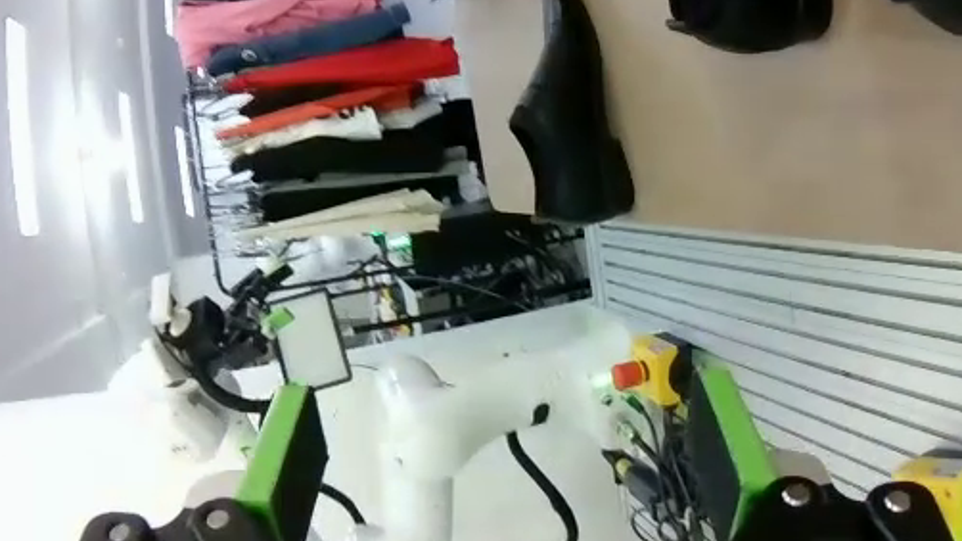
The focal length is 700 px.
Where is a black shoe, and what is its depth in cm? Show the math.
Pixel: (558, 121)
Opposite edges: (513, 114), (604, 92)
Apparent size = sqrt((604 - 513)**2 + (114 - 92)**2) = 94 px
Actual size ~ 9.8 cm
Depth = focal length * actual size / apparent size = 700 * 9.8 / 94 = 73.0 cm
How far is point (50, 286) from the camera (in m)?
3.433
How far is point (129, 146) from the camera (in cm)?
500.8
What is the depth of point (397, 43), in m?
2.182
